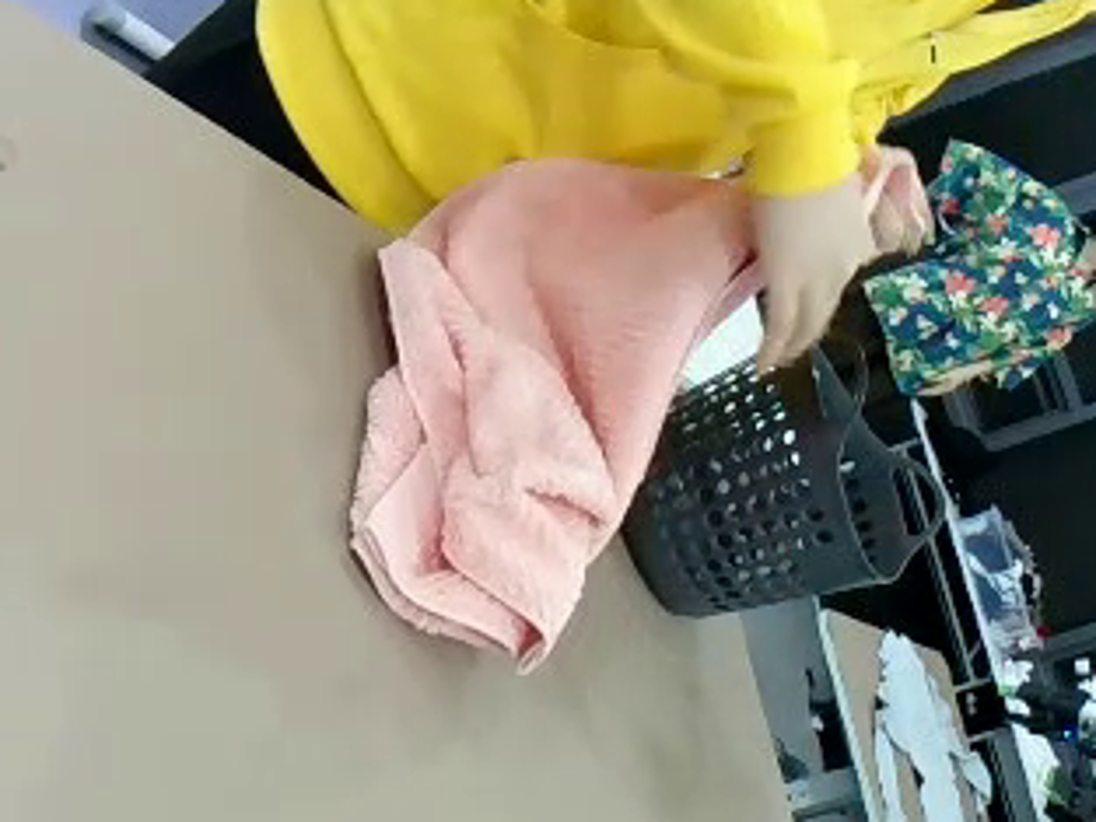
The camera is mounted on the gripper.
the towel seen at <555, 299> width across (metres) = 0.20
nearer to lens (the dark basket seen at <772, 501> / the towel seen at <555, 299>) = towel
